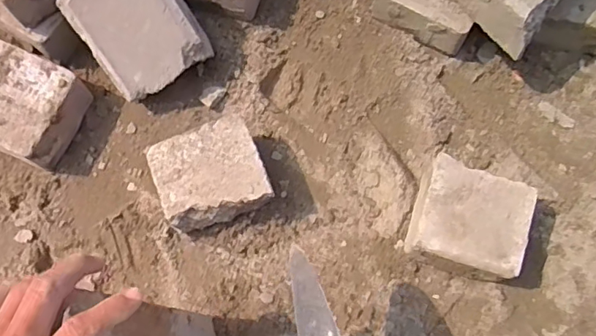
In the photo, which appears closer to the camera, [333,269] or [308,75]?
[333,269]

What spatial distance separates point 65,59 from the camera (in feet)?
2.05

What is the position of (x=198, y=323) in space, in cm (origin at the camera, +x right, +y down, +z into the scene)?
(-9.7, 15.2, 50.3)

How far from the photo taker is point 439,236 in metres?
0.50

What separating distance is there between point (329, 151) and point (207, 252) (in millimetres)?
174

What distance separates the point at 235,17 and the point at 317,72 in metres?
0.12

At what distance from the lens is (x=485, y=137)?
23.30 inches

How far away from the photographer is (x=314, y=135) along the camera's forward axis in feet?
1.97

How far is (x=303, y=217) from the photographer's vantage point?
571 mm

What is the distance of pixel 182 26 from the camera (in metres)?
0.56

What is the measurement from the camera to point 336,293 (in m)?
0.55

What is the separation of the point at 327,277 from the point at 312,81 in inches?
8.99

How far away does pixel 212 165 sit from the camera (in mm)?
528

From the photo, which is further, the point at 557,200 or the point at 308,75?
the point at 308,75

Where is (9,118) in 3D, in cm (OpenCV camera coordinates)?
(-30.3, -5.0, 55.8)

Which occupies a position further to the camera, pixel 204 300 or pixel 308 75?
pixel 308 75

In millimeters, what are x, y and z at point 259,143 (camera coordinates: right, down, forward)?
(-43, -26, 597)

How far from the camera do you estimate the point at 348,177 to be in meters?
0.58

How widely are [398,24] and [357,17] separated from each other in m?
0.05

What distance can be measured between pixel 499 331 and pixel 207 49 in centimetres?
43.1

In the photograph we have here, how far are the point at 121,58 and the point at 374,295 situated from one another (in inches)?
14.46
